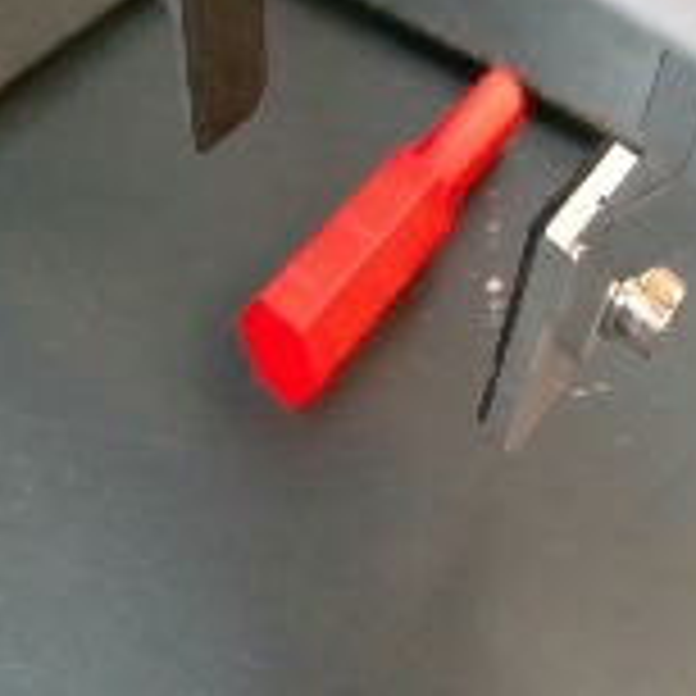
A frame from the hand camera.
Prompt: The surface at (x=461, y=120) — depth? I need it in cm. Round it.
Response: Roughly 19 cm from the viewpoint.

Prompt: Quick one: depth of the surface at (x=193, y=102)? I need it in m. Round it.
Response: About 0.16 m.

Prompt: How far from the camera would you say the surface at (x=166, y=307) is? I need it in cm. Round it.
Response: That's 17 cm.

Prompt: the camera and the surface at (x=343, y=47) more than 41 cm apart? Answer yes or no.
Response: no

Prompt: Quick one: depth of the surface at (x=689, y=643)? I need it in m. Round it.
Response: Close to 0.14 m.

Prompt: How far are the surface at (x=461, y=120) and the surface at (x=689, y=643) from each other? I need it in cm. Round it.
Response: Looks like 11 cm.

